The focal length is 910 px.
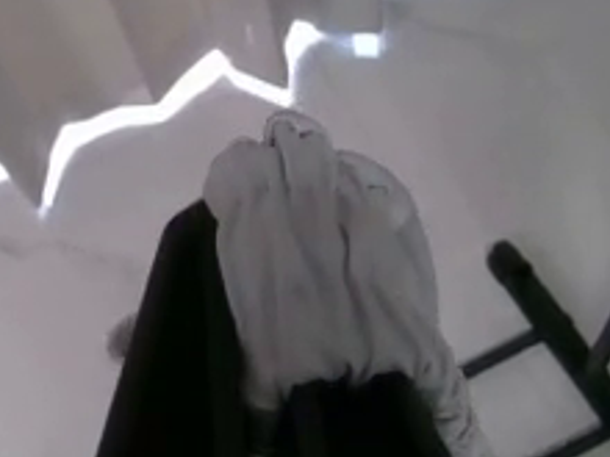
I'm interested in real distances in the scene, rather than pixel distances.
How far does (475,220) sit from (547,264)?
11.3 centimetres

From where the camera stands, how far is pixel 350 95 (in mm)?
1426

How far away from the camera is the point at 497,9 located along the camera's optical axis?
147.3cm

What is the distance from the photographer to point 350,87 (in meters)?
1.43

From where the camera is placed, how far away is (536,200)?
1.31 m

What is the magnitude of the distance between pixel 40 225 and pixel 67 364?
0.24m

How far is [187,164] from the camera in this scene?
4.558 feet

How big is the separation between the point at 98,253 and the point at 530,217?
2.052 ft

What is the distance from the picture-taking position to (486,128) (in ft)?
4.51

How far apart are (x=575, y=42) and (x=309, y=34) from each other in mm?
398

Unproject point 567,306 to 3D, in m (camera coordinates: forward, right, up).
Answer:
(1.236, 0.339, -0.103)

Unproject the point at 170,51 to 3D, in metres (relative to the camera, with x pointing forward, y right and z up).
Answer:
(1.364, -0.205, 0.272)

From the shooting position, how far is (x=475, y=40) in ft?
4.76

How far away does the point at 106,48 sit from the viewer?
128.6 centimetres

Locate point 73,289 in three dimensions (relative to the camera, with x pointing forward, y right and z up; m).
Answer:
(1.318, -0.348, -0.092)

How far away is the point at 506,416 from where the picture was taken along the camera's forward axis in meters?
1.17
